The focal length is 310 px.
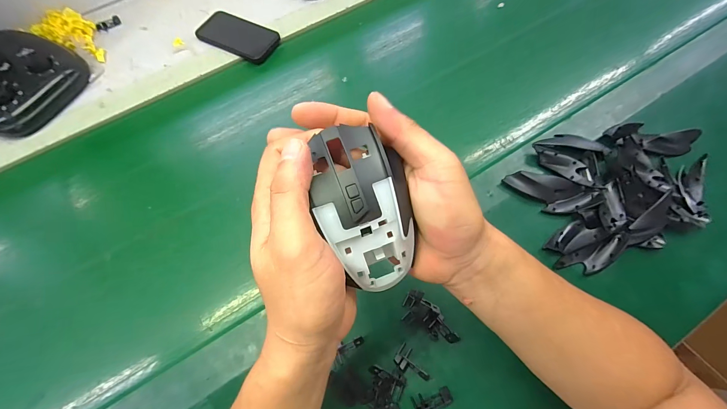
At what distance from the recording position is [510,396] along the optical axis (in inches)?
14.40

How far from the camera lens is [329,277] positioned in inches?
6.81

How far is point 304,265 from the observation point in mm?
167

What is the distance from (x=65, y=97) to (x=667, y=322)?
92.0 centimetres

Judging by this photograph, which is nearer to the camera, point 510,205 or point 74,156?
point 510,205

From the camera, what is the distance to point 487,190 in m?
0.436

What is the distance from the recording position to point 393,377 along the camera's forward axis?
34.7cm

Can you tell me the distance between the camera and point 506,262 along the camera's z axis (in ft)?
0.744

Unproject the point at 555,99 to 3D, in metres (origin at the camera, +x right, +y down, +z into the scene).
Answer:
(0.311, -0.171, 0.500)

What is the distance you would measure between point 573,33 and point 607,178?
298 mm

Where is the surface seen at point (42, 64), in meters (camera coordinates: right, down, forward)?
(-0.494, -0.216, 0.475)

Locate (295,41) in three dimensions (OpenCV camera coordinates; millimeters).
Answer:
(-120, -289, 546)

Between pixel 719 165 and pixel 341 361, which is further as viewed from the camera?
pixel 719 165

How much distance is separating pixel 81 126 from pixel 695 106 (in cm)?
96.6

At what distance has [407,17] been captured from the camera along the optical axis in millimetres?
564

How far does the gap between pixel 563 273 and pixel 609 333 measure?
0.146 meters

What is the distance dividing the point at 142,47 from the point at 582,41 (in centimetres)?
77.2

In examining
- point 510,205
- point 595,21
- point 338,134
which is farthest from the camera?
point 595,21

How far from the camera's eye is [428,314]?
1.213 feet

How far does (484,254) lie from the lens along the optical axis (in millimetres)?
220

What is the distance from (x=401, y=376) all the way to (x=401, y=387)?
1.1 centimetres

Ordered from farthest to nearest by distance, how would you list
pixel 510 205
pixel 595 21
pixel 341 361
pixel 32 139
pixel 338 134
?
pixel 595 21
pixel 32 139
pixel 510 205
pixel 341 361
pixel 338 134

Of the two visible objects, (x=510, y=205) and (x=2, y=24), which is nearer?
(x=510, y=205)
